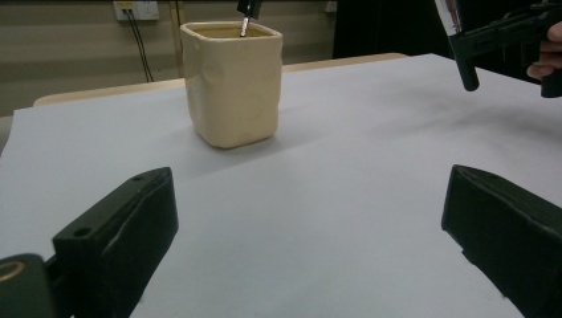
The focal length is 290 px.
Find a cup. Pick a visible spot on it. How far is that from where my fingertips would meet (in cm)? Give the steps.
Where the fingertips would meet: pixel (306, 177), depth ≈ 11.4 cm
Cup: pixel (232, 62), depth ≈ 24.5 cm
Ahead = object depth − fingertip depth = 24.5 − 11.4 = 13.1 cm
Right of the fingertips ≈ -5.1 cm
Down from the fingertips ≈ -8.9 cm
Distance = √(ahead² + right² + down²) = √(13.1² + (-5.1)² + (-8.9)²) = 16.6 cm
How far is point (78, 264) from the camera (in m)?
0.056
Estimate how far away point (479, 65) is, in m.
1.086
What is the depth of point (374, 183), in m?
0.267
